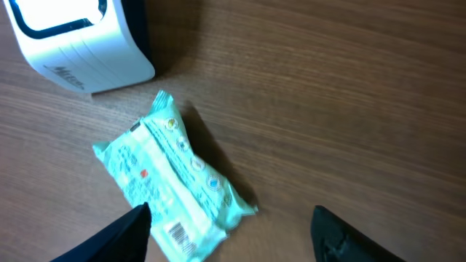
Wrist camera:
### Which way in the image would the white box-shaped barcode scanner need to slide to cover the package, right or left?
right

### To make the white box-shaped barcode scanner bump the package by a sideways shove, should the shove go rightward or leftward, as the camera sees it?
rightward

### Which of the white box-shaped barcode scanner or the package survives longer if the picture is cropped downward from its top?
the package

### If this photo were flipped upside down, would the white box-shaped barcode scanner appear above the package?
no

